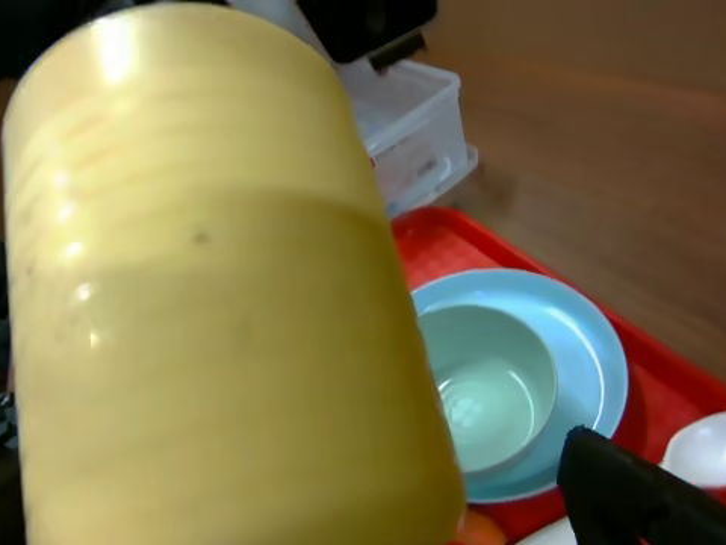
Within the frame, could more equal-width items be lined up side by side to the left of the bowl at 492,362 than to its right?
Yes
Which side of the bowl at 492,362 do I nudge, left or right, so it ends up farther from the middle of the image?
Left
